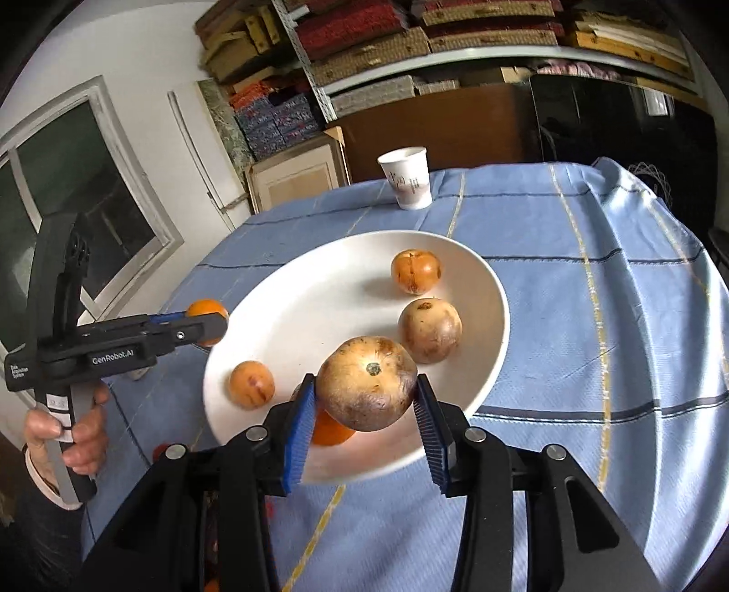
How wide is the mottled tan fruit @ (365, 383), so I know how far to open the claw? Roughly is fine. Use a full sentence.

Edge to edge, the mottled tan fruit @ (365, 383) spans 43 mm.

If you stretched a string from the white plate @ (337, 293) straight to the mottled tan fruit @ (365, 383), how long would it be? Roughly is fine. Use a full sentence.

The 3D distance between the white plate @ (337, 293) and the mottled tan fruit @ (365, 383) comes to 193 mm.

How far does the paper cup @ (406, 165) lie from the point of view of this shot? Roughly is fine. Use a full sentence.

The camera is separated from the paper cup @ (406, 165) by 352 mm.

